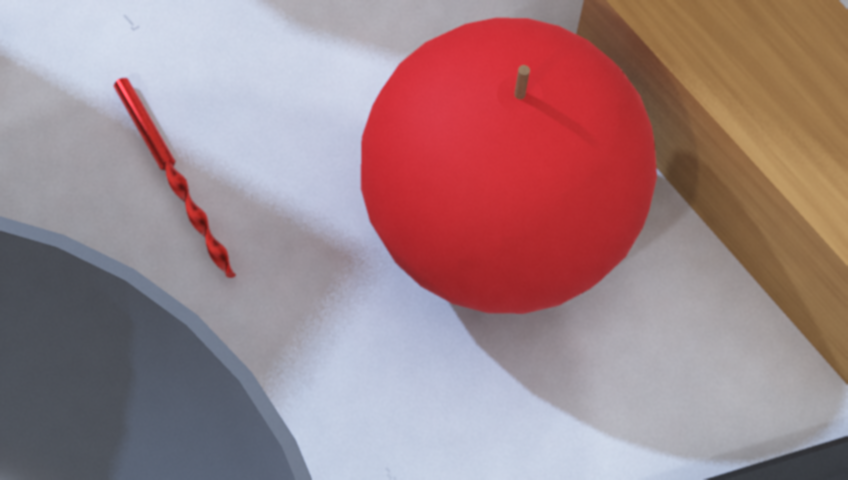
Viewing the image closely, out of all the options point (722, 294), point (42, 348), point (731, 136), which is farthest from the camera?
point (722, 294)

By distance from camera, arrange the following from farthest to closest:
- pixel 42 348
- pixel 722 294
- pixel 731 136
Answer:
1. pixel 722 294
2. pixel 731 136
3. pixel 42 348

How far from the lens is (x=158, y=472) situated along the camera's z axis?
0.354 meters

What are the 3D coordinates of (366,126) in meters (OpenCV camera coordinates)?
(-0.014, -0.027, 0.382)

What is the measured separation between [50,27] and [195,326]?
15.2 cm

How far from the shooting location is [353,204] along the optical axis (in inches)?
16.48

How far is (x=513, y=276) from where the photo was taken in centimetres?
36.4

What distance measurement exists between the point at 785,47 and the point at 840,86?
0.017m

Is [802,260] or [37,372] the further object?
[802,260]

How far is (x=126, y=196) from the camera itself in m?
0.417

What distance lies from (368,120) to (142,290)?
0.084 meters

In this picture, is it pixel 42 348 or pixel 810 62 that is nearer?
pixel 42 348

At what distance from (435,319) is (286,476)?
100mm

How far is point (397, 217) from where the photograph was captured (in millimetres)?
367

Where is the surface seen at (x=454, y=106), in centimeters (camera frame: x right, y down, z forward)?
(0.7, -3.0, 35.9)

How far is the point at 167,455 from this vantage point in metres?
0.351

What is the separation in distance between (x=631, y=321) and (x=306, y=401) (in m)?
0.084

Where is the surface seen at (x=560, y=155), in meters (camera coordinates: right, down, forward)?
(0.030, -0.019, 0.355)

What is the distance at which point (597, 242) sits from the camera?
0.364 meters

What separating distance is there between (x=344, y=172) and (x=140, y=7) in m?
0.076

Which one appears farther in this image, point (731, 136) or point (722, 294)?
point (722, 294)

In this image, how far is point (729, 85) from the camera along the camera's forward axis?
1.283ft

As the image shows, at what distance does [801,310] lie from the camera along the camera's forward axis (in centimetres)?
40.1
